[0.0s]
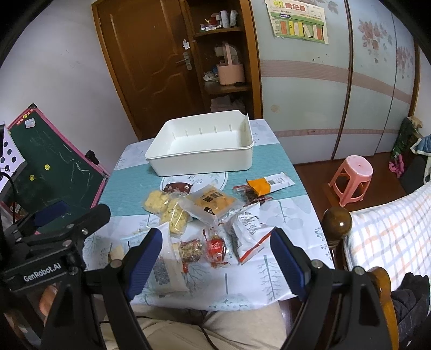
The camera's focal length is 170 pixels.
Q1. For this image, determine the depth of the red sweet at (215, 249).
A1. About 28.6 cm.

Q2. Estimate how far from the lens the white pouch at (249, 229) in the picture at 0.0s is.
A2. About 28.4 cm.

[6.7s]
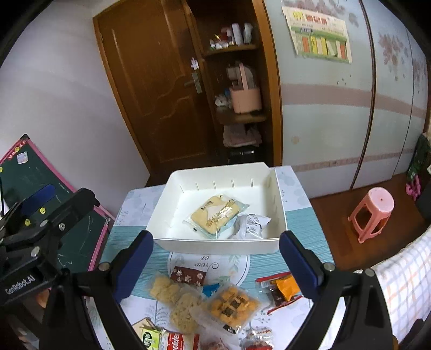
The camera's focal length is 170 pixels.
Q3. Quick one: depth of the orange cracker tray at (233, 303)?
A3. About 23.5 cm.

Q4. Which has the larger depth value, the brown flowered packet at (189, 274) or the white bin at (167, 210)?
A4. The white bin.

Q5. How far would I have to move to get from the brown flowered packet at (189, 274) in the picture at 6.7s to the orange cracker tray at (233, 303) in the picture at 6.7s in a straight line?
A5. About 12.9 cm.

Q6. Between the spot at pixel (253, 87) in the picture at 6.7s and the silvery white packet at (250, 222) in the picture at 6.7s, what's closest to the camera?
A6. The silvery white packet at (250, 222) in the picture at 6.7s.

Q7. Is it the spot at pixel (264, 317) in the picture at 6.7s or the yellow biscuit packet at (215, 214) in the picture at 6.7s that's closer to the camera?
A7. The spot at pixel (264, 317) in the picture at 6.7s.

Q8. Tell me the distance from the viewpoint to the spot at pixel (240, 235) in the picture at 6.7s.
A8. About 34.1 cm.

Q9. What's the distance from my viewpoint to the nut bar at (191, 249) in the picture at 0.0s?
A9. About 30.0 cm.

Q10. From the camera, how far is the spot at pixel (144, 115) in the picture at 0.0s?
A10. About 158.0 cm.

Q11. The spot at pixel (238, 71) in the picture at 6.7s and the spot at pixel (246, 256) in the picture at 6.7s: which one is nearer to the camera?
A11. The spot at pixel (246, 256) in the picture at 6.7s.

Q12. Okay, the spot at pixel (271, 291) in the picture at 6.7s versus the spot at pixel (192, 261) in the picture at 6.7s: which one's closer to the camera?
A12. The spot at pixel (271, 291) in the picture at 6.7s.

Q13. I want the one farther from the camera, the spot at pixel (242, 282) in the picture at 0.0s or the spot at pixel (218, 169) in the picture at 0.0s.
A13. The spot at pixel (218, 169) in the picture at 0.0s.

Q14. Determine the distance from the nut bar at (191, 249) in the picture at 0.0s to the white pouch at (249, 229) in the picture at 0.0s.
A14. About 11.6 cm.

